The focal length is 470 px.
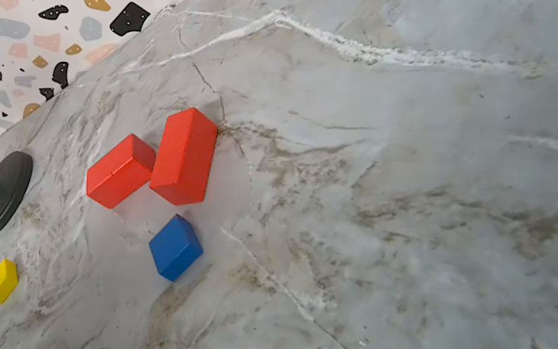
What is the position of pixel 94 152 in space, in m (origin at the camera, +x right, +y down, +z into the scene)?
(-0.193, -0.020, 0.466)

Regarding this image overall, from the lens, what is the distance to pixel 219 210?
328mm

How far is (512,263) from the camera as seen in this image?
0.742 feet

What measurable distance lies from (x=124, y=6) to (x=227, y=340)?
0.420 meters

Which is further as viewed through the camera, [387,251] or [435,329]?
[387,251]

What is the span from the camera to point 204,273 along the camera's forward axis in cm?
30.9

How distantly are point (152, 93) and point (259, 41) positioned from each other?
12.8cm

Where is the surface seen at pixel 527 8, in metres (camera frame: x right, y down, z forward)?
(0.114, -0.078, 0.273)

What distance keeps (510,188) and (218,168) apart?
173 millimetres

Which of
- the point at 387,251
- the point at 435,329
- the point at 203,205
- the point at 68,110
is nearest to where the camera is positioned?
the point at 435,329

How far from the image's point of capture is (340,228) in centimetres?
27.3

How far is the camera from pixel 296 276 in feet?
0.896

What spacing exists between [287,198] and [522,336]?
0.125 meters

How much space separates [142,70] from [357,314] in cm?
33.7

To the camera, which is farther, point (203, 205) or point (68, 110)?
point (68, 110)

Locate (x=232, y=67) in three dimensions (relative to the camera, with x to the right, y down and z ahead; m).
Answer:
(-0.040, -0.083, 0.392)

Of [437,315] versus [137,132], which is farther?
[137,132]

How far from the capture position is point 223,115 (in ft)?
1.221

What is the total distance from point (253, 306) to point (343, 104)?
12.5 cm

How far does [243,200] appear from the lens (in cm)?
31.8

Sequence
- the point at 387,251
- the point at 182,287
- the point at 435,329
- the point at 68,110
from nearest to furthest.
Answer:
1. the point at 435,329
2. the point at 387,251
3. the point at 182,287
4. the point at 68,110

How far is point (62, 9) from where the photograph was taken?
54.0 cm

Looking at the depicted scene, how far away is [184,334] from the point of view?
29.5 centimetres
